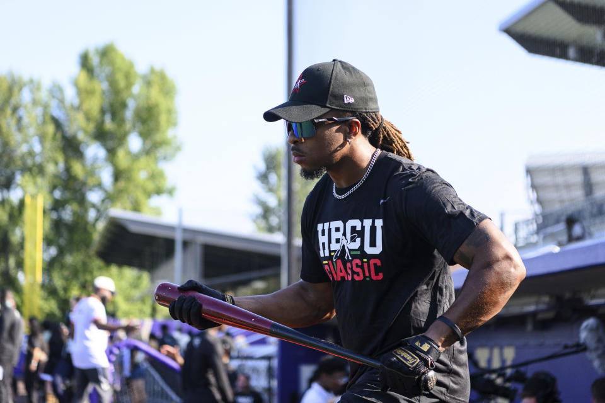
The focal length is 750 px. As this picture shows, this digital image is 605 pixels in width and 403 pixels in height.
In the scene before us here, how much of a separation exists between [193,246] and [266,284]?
6.50m

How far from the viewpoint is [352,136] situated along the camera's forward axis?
3.03 meters

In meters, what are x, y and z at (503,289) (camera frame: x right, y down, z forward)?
(0.66, 0.29, 2.46)

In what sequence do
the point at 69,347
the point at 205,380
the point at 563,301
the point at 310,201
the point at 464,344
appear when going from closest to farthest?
the point at 464,344 < the point at 310,201 < the point at 563,301 < the point at 205,380 < the point at 69,347

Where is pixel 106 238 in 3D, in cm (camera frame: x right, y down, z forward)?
(-838, 160, 3191)

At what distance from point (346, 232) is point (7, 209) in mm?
37802

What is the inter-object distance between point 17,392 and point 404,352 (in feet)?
59.0

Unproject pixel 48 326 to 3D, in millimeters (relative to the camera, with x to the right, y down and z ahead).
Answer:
(-4781, 2352, 14047)

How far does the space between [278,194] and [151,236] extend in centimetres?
4430

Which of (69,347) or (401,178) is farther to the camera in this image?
(69,347)

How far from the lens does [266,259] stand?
30000mm

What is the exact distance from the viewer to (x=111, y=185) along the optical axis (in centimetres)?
3681

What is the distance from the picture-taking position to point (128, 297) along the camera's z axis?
1476 inches

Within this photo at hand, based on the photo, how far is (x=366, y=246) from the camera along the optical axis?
9.34 feet

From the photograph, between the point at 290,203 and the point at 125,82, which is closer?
the point at 290,203

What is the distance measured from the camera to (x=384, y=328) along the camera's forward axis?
2793 mm

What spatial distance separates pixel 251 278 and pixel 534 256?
2529cm

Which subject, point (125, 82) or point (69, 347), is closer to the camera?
point (69, 347)

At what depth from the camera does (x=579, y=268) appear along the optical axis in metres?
5.32

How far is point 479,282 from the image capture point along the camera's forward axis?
7.98ft

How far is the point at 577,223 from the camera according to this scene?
621cm

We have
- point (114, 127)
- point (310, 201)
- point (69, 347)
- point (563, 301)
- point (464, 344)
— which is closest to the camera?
point (464, 344)

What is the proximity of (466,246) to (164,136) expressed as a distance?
36.2 metres
